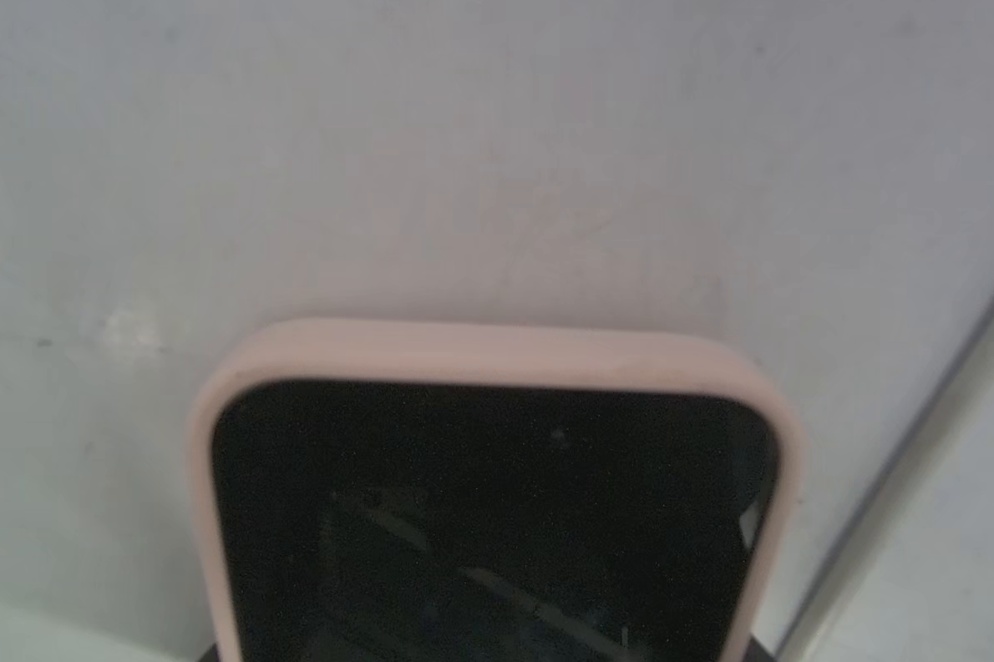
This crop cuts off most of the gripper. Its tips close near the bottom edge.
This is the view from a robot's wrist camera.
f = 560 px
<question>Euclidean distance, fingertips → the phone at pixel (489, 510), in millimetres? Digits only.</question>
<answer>37</answer>
